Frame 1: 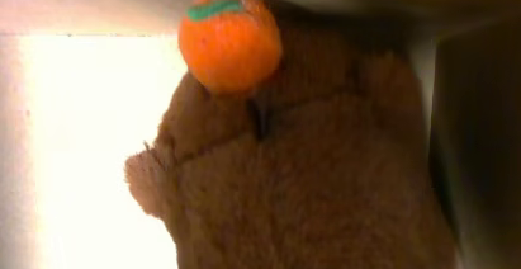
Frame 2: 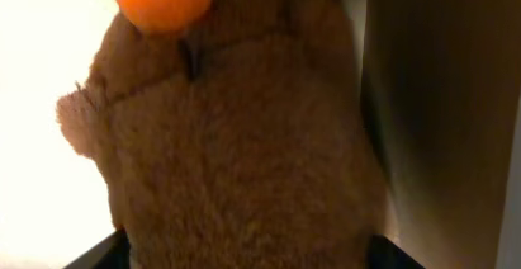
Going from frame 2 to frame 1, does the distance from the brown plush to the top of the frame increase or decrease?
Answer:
Increase.
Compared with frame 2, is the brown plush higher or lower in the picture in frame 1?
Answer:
Lower.
